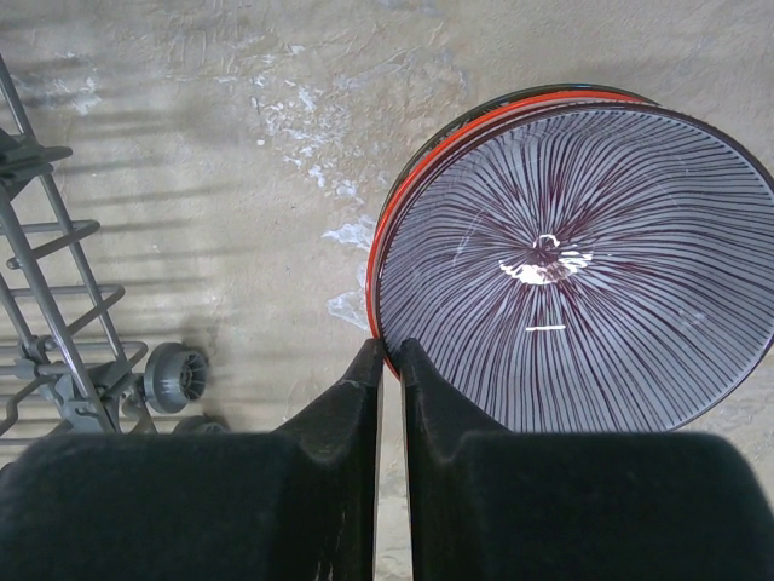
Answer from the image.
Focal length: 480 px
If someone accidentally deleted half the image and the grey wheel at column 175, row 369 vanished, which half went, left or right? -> Left.
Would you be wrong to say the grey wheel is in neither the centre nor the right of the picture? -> No.
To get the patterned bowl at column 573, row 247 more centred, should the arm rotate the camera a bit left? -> No.
